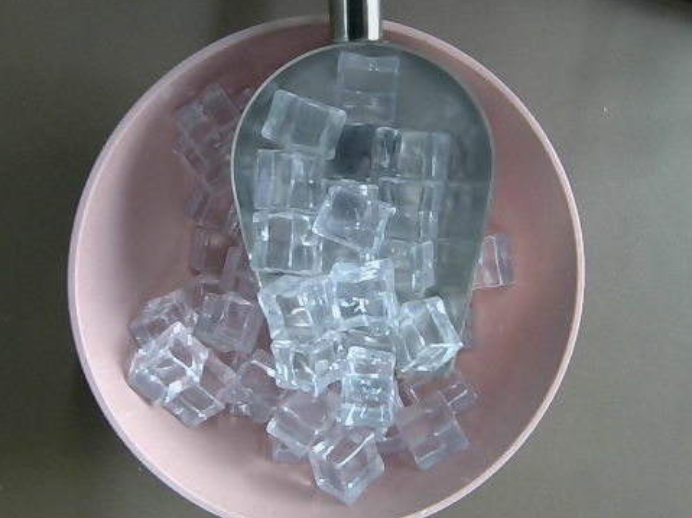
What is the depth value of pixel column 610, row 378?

Approximately 39.0 cm.

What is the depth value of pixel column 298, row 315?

Approximately 26.5 cm.

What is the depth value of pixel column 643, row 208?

Approximately 38.8 cm.

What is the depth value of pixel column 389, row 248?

Approximately 26.8 cm.

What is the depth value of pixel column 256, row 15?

Approximately 33.7 cm.

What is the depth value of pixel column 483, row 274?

Approximately 31.6 cm.

